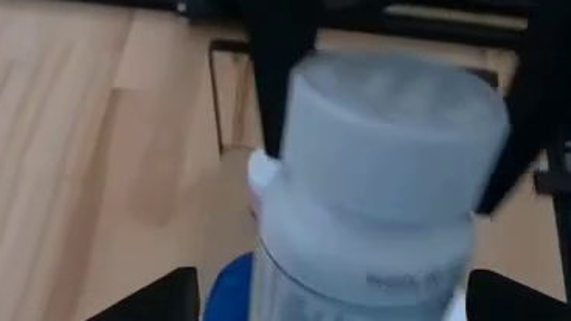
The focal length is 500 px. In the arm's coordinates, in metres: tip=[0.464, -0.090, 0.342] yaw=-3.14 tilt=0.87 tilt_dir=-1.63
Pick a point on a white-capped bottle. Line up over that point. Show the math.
White-capped bottle: at (362, 242)
Spot straight below the gripper: (341, 297)
Error right in the image ≈ 0.001 m
Error up in the image ≈ 0.005 m
Image right, in the arm's axes = (cos(yaw), sin(yaw)) = (cos(-3.14), sin(-3.14)) = (-1.000, -0.002)
Image up, in the arm's axes = (-sin(yaw), cos(yaw)) = (0.002, -1.000)
Move = error right × image right + error up × image up = 0.001 × (-1.000, -0.002) + 0.005 × (0.002, -1.000) = (-0.001, -0.005) m
New position = tip + move = (0.464, -0.090) + (-0.001, -0.005) = (0.463, -0.095) m
Length of the move = √((-0.001)² + (-0.005)²) = 0.005 m
Already lined up (within 0.02 m)? 0.005 < 0.02, so yes
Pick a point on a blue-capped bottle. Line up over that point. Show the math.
Blue-capped bottle: at (227, 293)
Spot straight below the gripper: (341, 297)
Error right in the image ≈ -0.041 m
Error up in the image ≈ 0.075 m
Image right, in the arm's axes = (cos(yaw), sin(yaw)) = (cos(-3.14), sin(-3.14)) = (-1.000, -0.002)
Image up, in the arm's axes = (-sin(yaw), cos(yaw)) = (0.002, -1.000)
Move = error right × image right + error up × image up = -0.041 × (-1.000, -0.002) + 0.075 × (0.002, -1.000) = (0.041, -0.075) m
New position = tip + move = (0.464, -0.090) + (0.041, -0.075) = (0.505, -0.165) m
Length of the move = √(0.041² + (-0.075)²) = 0.085 m
Already lined up (within 0.02 m)? 0.085 ≥ 0.02, so no
